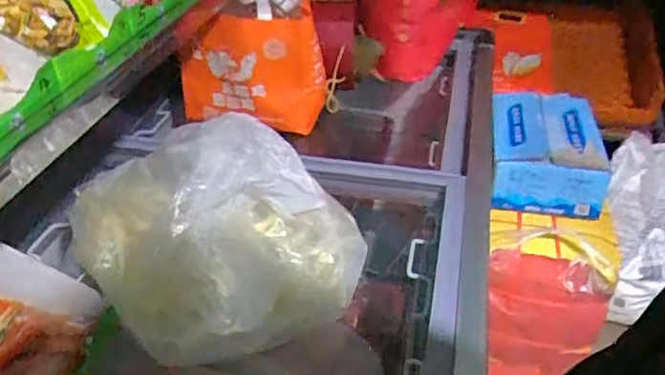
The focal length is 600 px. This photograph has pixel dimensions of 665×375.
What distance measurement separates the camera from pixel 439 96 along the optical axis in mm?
1600

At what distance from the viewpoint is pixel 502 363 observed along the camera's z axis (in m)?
1.357

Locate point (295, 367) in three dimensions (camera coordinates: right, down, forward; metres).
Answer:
(-0.047, 0.230, 0.770)

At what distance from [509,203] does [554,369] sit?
39.8cm

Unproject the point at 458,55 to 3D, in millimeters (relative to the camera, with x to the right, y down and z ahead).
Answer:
(303, -317, 1453)

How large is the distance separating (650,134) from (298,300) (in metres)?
1.408

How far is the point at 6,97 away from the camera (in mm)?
652

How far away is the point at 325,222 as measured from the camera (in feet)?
2.664

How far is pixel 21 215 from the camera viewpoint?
3.122 feet

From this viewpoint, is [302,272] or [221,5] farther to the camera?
[221,5]

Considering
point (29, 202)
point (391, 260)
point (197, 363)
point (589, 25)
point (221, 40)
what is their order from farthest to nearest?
point (589, 25) > point (391, 260) > point (221, 40) > point (29, 202) > point (197, 363)

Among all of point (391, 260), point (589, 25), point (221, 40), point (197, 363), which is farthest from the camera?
point (589, 25)

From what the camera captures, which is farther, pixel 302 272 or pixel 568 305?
pixel 568 305

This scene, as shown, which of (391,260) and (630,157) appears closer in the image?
(391,260)

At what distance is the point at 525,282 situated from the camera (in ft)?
3.889

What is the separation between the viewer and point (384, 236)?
3.687 feet

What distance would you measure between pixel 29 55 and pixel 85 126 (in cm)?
16.4

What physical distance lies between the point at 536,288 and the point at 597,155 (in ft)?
2.447

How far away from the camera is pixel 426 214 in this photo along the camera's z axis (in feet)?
3.450

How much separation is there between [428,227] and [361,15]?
490mm

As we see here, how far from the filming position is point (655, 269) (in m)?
1.788

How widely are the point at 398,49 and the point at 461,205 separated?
0.547 meters

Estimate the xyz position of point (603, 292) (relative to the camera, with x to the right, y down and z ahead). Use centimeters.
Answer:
(53.5, 20.7, 119.0)
